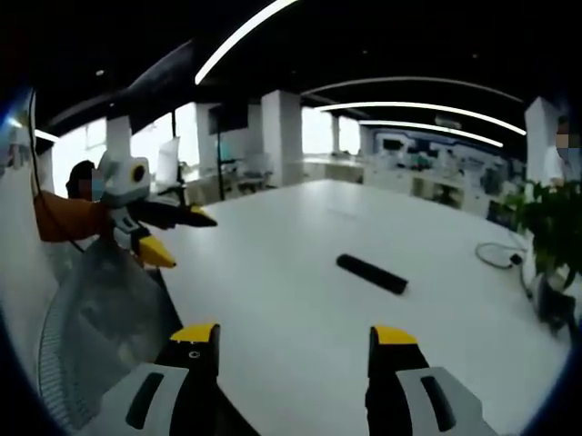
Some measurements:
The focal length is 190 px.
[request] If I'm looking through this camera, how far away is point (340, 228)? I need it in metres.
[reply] Somewhere near 0.546 m.
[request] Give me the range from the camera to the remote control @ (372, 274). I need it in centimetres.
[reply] Maybe 33.0 cm.
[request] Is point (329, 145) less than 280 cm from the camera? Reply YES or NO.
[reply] NO
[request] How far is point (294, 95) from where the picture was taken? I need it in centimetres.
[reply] Somewhere near 352.6 cm.
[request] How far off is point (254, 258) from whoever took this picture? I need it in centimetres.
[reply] 40.8 cm from the camera.
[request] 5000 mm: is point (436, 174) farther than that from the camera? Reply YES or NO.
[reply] NO
